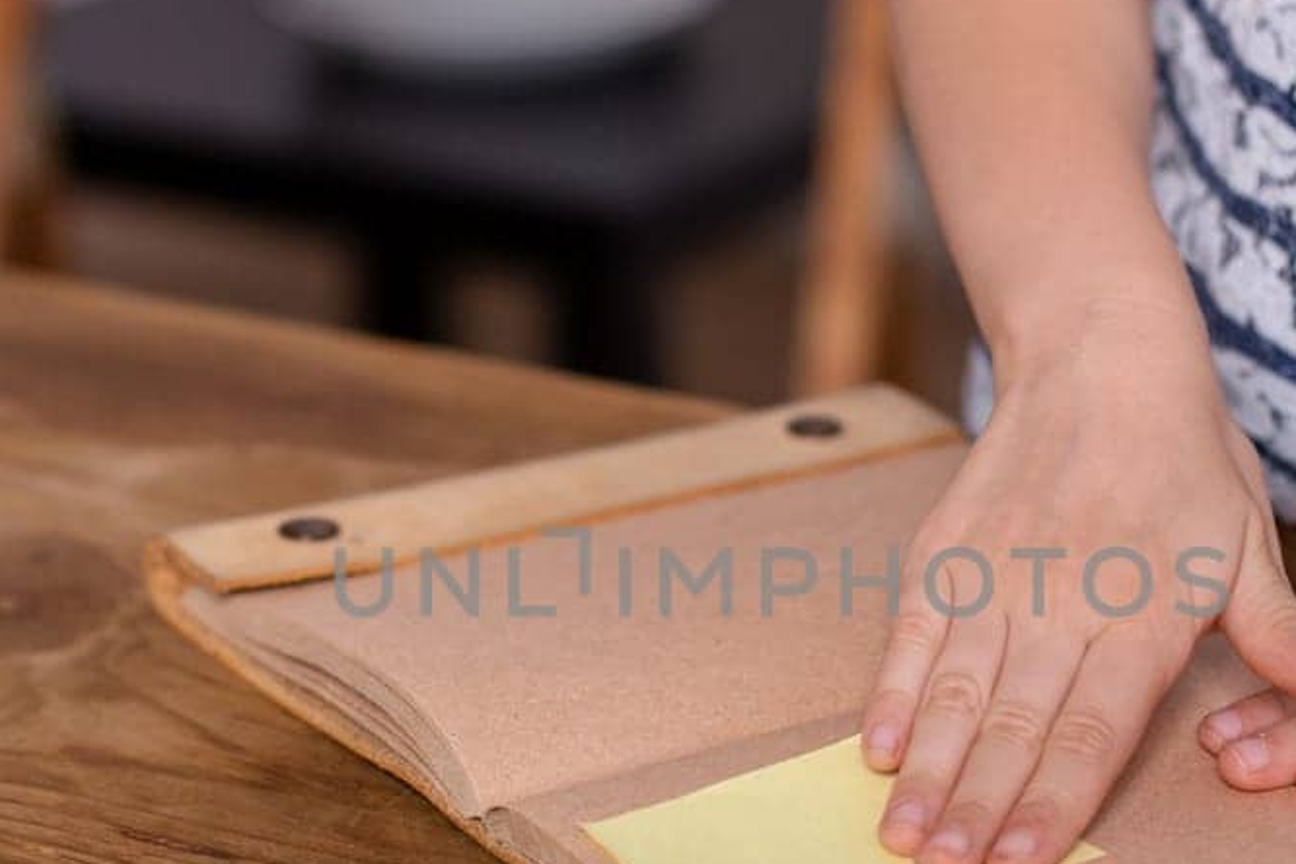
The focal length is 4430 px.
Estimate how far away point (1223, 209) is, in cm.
129.6
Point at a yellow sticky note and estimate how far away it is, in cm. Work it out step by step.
Position in the image: (783, 857)
Edges: (588, 831), (1100, 857)
Size in pixels = √((1100 - 588)² + (857 - 831)²) = 513 px
True size ≈ 11.8 cm
Distance from the camera = focal length · true size / size in pixels = 4430 · 11.8 / 513 = 101.9 cm
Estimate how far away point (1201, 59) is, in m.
1.30
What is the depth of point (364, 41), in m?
2.08
